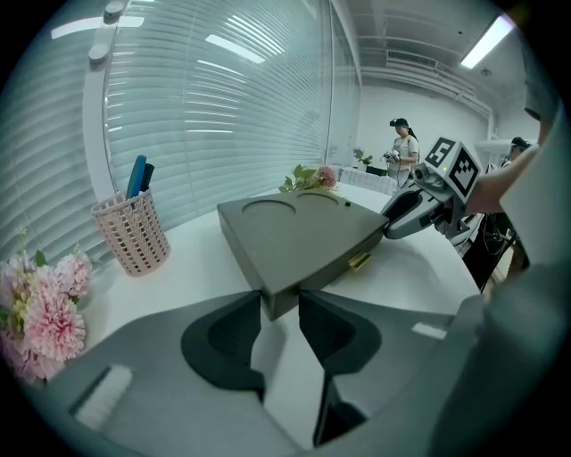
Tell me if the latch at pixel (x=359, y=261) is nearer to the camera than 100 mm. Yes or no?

no

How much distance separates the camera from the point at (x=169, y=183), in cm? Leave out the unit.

21.4

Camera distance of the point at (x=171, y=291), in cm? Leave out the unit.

12.0

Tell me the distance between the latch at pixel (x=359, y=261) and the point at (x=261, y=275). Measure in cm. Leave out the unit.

12.7

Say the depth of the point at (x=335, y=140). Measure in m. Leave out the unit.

1.038

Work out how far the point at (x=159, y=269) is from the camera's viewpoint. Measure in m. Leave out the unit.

0.142

